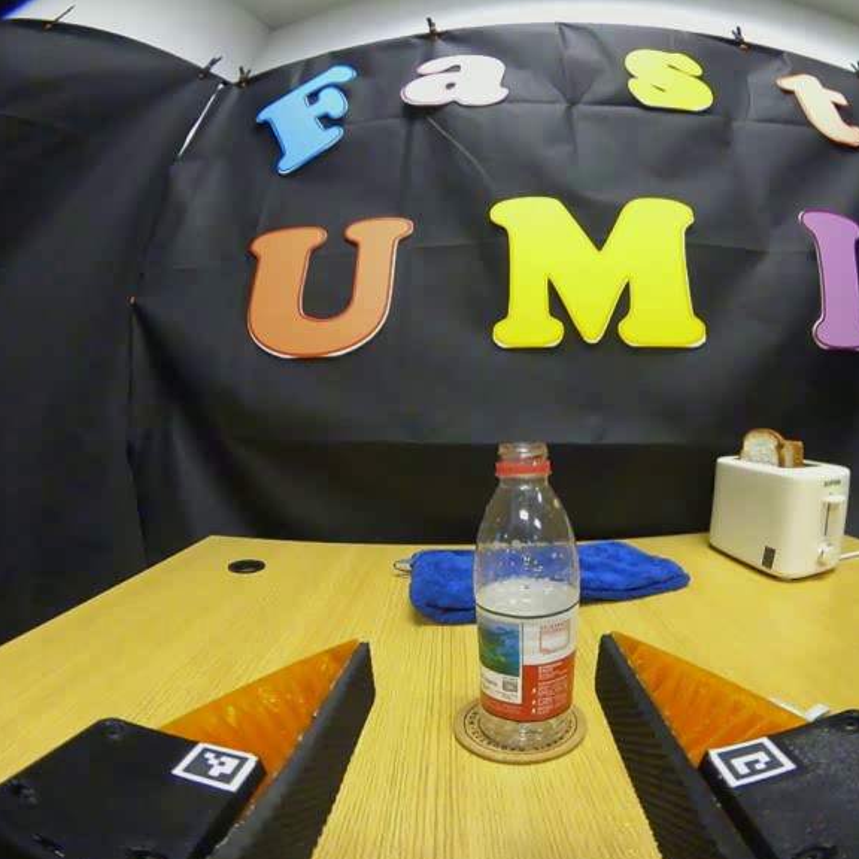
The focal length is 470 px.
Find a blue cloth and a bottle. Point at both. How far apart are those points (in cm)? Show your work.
Blue cloth: pixel (624, 576), depth ≈ 51.8 cm
Bottle: pixel (525, 542), depth ≈ 23.5 cm
Gap in the image plane ≈ 18.0 cm
Depth gap = 51.8 - 23.5 = 28.3 cm
Total distance = √(gap in the image plane² + depth gap²) = √(18.0² + 28.3²) = 33.5 cm
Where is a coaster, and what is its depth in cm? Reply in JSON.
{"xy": [477, 743], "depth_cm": 24.8}
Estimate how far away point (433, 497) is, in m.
0.718
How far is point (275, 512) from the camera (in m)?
0.713
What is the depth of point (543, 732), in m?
0.240
